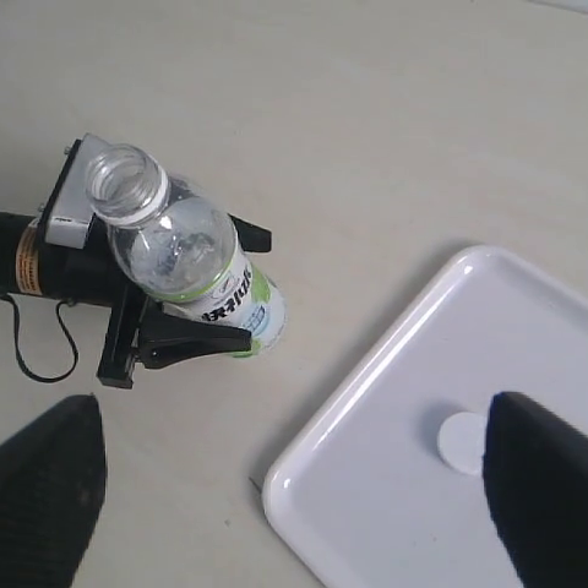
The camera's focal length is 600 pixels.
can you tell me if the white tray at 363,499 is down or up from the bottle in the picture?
down
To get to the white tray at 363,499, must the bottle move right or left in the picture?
right
